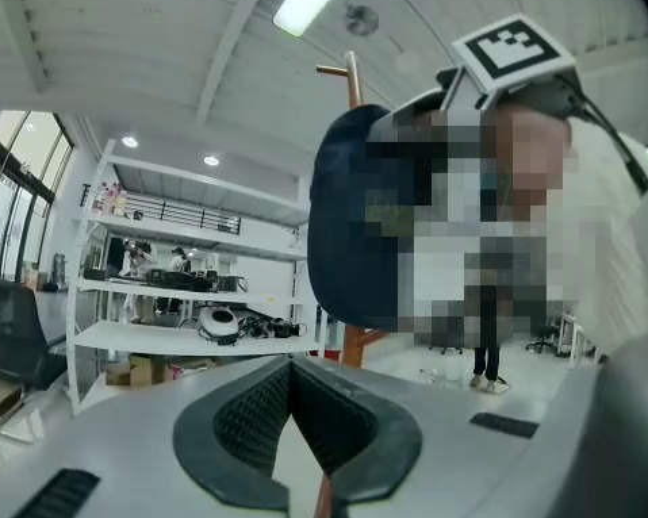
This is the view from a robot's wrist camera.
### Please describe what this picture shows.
A gripper with dark, textured jaws is seen in the foreground of a bright indoor room, with shelves of equipment on the left, a partly pixelated area on the right and people in the background.

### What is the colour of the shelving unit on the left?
White

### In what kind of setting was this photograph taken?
An indoor workshop or laboratory space

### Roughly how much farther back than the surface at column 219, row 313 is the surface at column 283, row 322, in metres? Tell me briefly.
Roughly 0.52 metres.

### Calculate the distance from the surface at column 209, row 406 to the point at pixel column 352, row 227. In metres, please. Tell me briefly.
About 0.19 metres apart.

